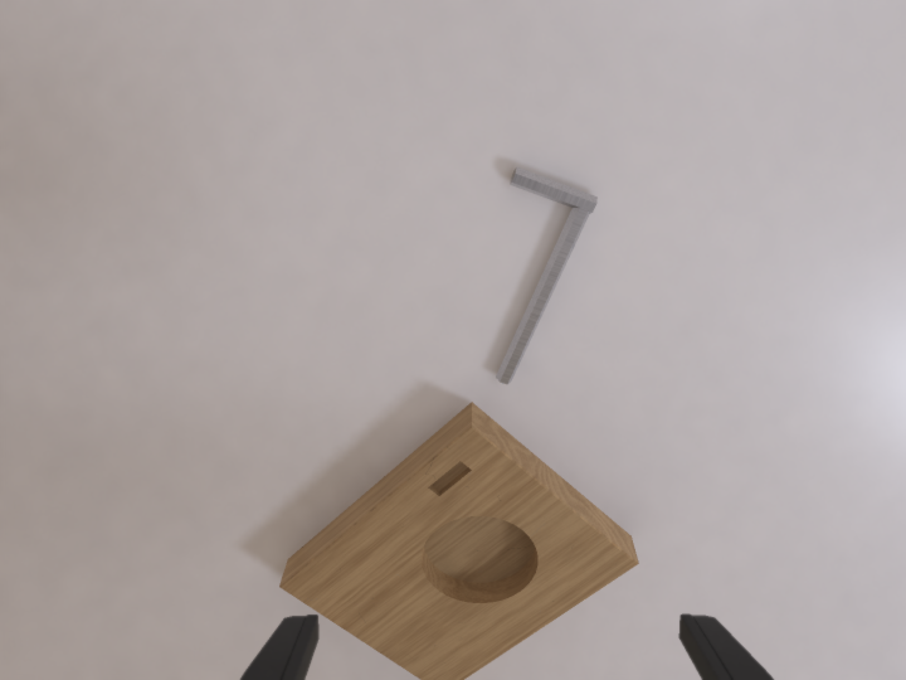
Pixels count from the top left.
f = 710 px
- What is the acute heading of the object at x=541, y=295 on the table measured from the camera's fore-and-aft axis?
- 17 deg
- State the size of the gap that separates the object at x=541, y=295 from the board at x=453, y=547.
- 14 millimeters
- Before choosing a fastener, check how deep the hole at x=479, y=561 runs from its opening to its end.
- 10 millimeters
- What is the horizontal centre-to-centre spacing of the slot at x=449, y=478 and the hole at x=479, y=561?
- 39 millimeters
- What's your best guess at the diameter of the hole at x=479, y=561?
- 42 millimeters
